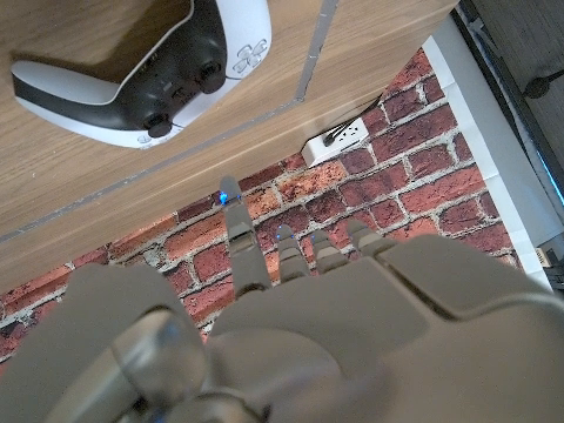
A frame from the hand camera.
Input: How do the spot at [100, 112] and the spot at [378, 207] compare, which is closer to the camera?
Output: spot at [100, 112]
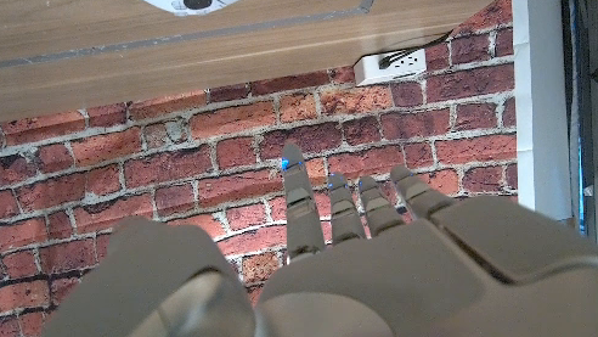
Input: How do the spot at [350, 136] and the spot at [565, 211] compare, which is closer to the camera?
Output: spot at [350, 136]
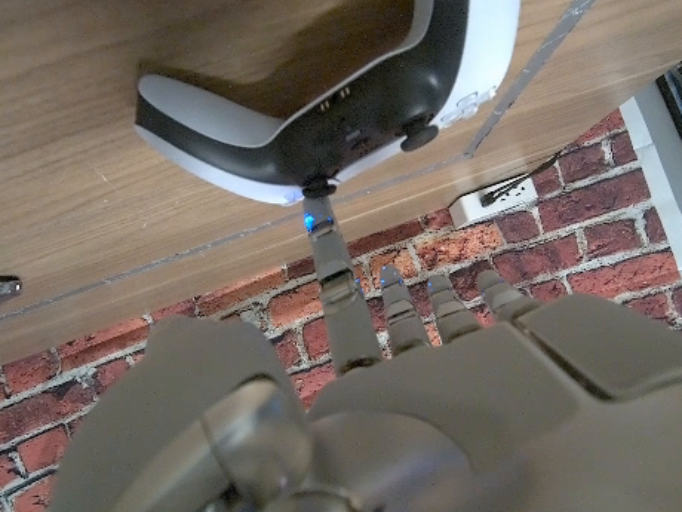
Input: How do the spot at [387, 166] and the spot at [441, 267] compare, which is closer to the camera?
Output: spot at [387, 166]
